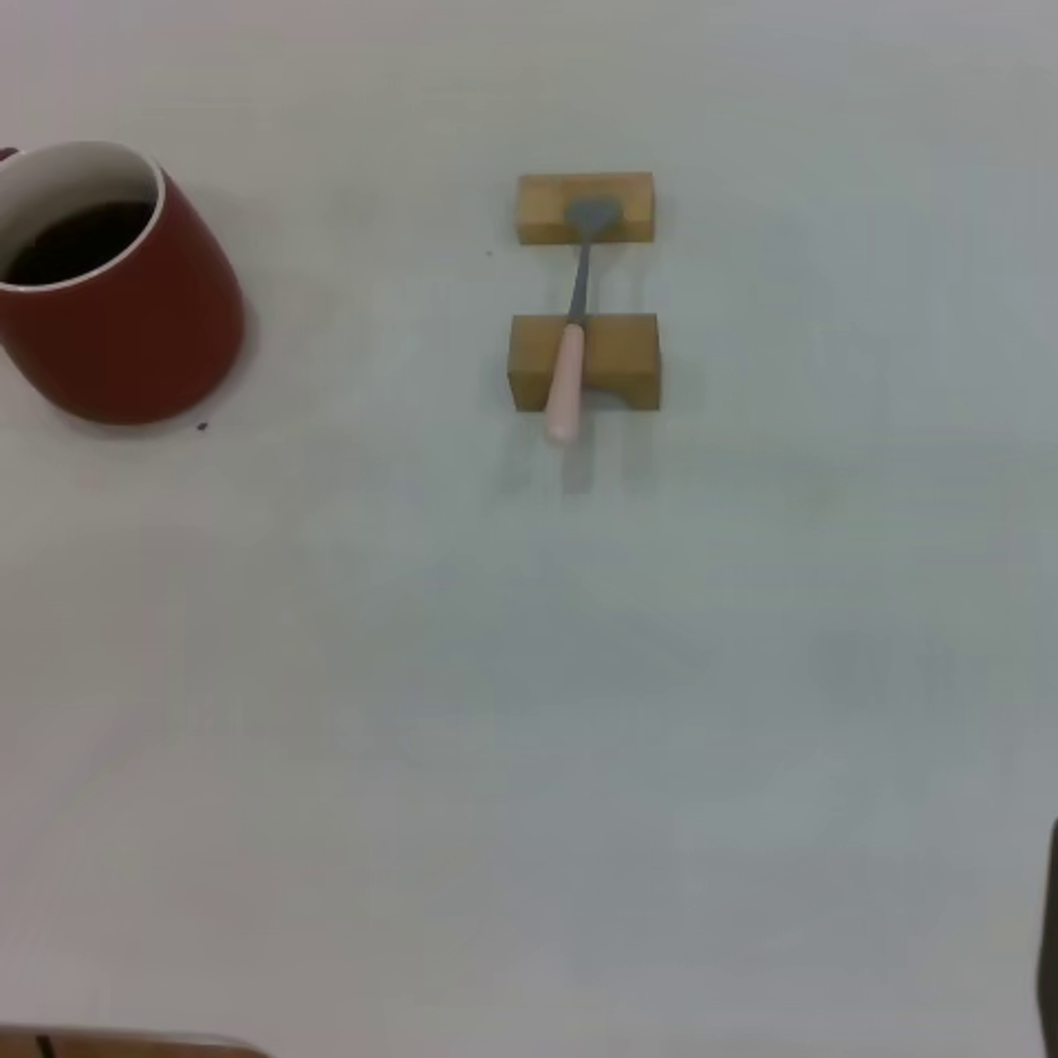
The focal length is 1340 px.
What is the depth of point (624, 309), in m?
0.580
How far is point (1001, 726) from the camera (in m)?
0.485
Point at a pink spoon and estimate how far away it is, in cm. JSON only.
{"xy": [569, 355], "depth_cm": 53.1}
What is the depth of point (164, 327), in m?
0.524
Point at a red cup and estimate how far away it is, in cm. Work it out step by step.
Pixel: (106, 285)
Edge pixels: (123, 146), (123, 424)
Apparent size = 424 − 146 = 278 px
Physical size ≈ 10.9 cm
Distance = focal length × physical size / apparent size = 1340 × 10.9 / 278 = 52.5 cm
